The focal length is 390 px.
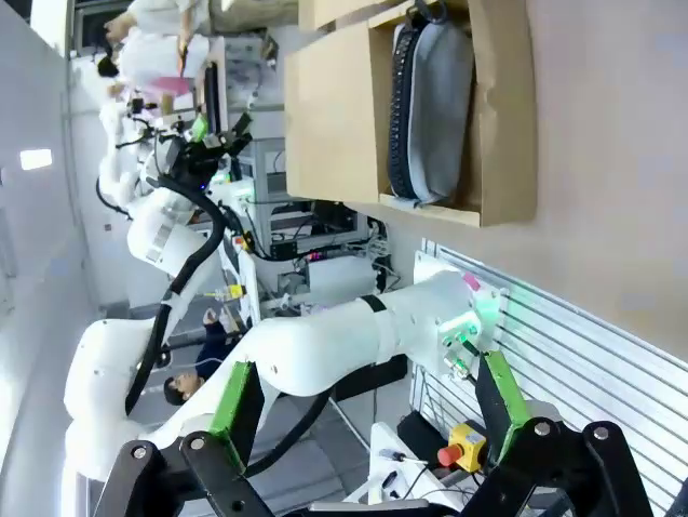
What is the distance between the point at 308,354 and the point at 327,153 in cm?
26.2

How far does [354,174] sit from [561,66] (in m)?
0.279

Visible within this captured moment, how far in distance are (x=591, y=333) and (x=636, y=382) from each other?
0.099 meters

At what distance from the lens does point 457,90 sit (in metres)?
0.376

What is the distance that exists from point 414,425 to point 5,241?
11.963 ft

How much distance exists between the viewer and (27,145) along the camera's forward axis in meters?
3.127

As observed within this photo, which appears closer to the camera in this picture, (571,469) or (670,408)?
(571,469)

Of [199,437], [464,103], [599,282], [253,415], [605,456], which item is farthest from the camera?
[464,103]

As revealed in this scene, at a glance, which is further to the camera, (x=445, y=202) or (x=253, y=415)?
(x=445, y=202)

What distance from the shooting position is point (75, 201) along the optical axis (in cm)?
387.5

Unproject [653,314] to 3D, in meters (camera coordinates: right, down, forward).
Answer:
(0.288, 0.050, 0.284)

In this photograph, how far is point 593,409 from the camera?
1.557 ft

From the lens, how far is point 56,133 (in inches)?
145.81

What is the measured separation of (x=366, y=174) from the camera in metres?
0.476

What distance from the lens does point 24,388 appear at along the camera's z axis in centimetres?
235.3

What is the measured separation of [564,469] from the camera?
0.079 metres

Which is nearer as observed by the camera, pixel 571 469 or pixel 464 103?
pixel 571 469

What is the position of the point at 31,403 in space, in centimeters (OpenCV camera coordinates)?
(-260.0, 119.0, 238.4)

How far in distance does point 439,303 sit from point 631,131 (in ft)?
1.361

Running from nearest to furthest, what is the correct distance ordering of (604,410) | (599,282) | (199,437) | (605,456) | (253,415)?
(605,456) < (199,437) < (253,415) < (599,282) < (604,410)

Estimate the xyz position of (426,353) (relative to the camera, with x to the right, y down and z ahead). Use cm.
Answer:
(14.0, 16.1, 65.2)

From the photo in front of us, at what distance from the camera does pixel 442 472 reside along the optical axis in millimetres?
673

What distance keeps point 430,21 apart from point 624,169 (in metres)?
0.239
